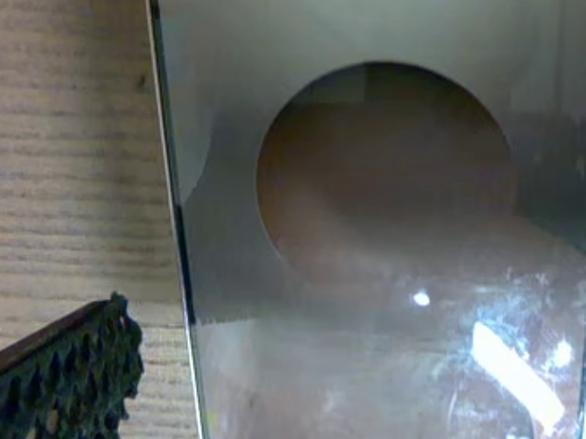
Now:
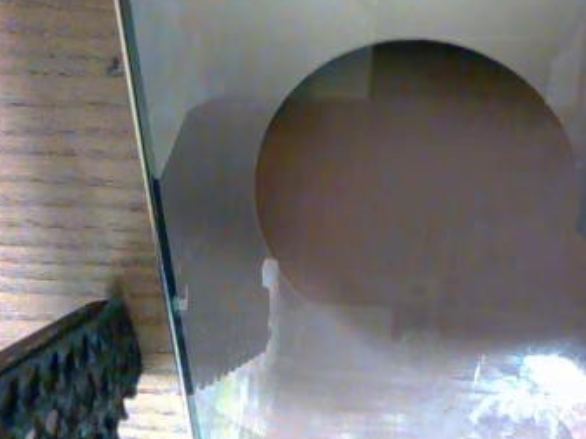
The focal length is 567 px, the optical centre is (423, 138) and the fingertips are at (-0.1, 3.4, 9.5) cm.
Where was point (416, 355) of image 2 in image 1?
[387, 320]
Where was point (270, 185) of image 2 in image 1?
[270, 177]
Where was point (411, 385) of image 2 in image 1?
[383, 347]
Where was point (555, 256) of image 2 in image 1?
[500, 236]
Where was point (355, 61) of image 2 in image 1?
[337, 77]
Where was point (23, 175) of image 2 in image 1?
[61, 173]
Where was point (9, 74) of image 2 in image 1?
[55, 88]
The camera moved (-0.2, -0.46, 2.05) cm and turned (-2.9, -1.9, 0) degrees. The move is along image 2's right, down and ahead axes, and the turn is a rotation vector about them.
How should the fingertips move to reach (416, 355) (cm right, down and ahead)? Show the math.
Match in image 1: (387, 320)
Lens distortion: small
Without the rotation = (387, 320) rotated by (2.9, 1.9, 0) degrees = (406, 289)
Shift in y = 289 − 355 = -66 px
Pixels from centre = 289 − 138 = 151 px
Depth = (focal length × move down − pixels from centre × move ahead) / shift = (567 × (-0.46) − 151 × 2.05) / (-66) = (-260.82 − 309.55) / (-66) = -570.37 / (-66) = 8.6 cm
Right of the camera = (x − centre x) × depth / focal length = (416 − 423) × 8.6 / 567 = -0.1 cm
Down from the camera = (y − centre y) × depth / focal length = (355 − 138) × 8.6 / 567 = 3.3 cm
From the fingertips = (right, down, depth) − fingertips = (-0.1, 3.3, 8.6) − (-0.1, 3.4, 9.5) = (0.0, -0.1, -0.9) cm
If I closed now, would that point be between the fingertips? yes
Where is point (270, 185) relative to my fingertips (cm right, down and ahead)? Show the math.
Match in image 1: (270, 177)
Lens distortion: small
Without the rotation = (270, 177) rotated by (2.9, 1.9, 0) degrees = (290, 148)
Shift in y = 148 − 185 = -37 px
Pixels from centre = 148 − 138 = 10 px
Depth = (focal length × move down − pixels from centre × move ahead) / shift = (567 × (-0.46) − 10 × 2.05) / (-37) = (-260.82 − 20.5) / (-37) = -281.32 / (-37) = 7.6 cm
Right of the camera = (x − centre x) × depth / focal length = (270 − 423) × 7.6 / 567 = -2.1 cm
Down from the camera = (y − centre y) × depth / focal length = (185 − 138) × 7.6 / 567 = 0.6 cm
From the fingertips = (right, down, depth) − fingertips = (-2.1, 0.6, 7.6) − (-0.1, 3.4, 9.5) = (-2.0, -2.8, -1.9) cm
If I closed now, would that point be between the fingertips? no
